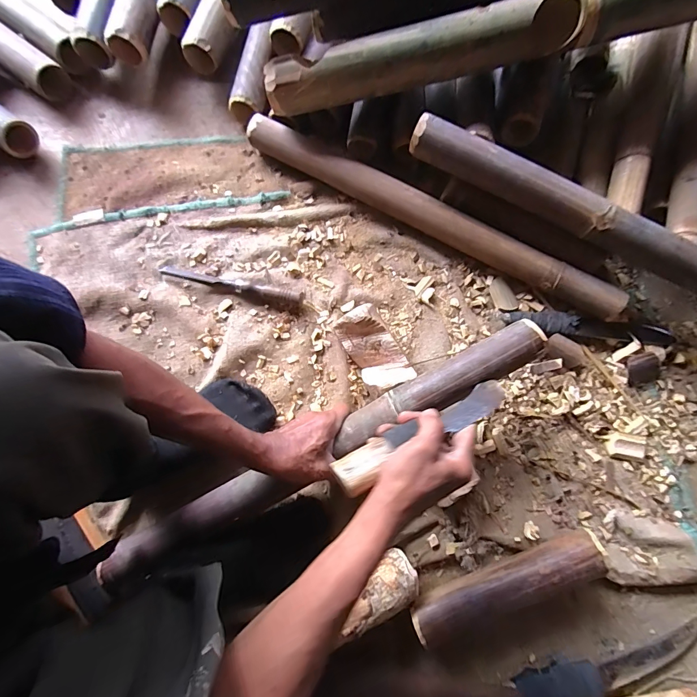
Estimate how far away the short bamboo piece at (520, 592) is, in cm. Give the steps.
Edge pixels: (413, 627), (599, 549)
Real span ≈ 27.4 cm
Apparent span = sqrt((599 - 413)^2 + (627 - 549)^2) = 202 px
Focal length ≈ 370 px
Depth = focal length * real span / apparent span = 370 * 27.4 / 202 = 50.2 cm
